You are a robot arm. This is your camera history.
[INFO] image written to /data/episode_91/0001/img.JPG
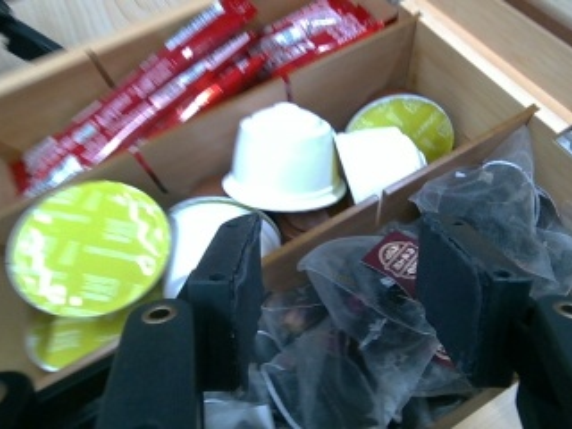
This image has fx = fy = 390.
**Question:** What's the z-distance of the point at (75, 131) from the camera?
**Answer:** That's 19.6cm.

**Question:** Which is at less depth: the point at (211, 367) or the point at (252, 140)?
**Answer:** It's the point at (211, 367).

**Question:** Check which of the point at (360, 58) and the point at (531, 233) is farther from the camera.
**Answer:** The point at (360, 58) is the farther one.

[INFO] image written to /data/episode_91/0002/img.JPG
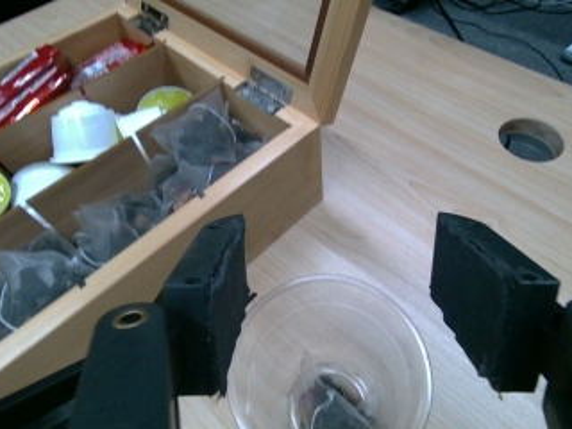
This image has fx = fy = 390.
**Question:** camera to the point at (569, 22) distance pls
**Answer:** Looks like 143.5cm.

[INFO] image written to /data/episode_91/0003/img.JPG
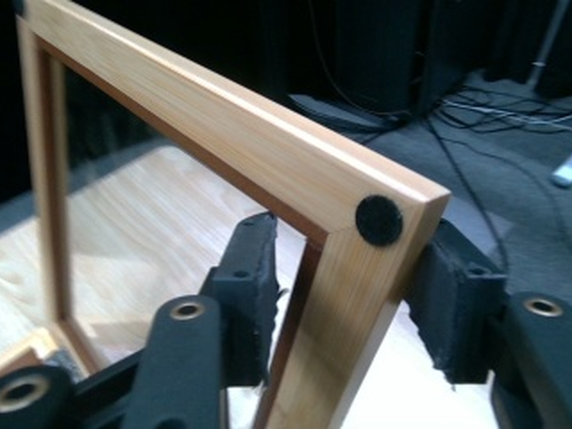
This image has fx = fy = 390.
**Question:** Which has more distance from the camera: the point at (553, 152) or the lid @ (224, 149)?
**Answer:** I think the point at (553, 152).

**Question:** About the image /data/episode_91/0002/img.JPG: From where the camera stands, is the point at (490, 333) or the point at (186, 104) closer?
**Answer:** The point at (490, 333) is in front.

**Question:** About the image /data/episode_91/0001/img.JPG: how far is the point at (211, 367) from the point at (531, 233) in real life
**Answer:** That's roughly 11.9cm.

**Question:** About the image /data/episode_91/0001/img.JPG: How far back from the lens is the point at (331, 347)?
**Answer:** Depth: 12.9cm.

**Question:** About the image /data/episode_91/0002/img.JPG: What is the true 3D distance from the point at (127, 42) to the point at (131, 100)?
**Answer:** My estimate is 7.0cm.

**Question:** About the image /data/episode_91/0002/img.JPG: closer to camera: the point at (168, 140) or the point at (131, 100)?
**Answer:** It looks like the point at (168, 140) is nearer.

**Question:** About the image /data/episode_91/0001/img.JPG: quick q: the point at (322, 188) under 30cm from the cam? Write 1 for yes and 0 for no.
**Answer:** 1

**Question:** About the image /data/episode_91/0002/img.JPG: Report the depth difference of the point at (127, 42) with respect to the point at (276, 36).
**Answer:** By about 8.6cm.

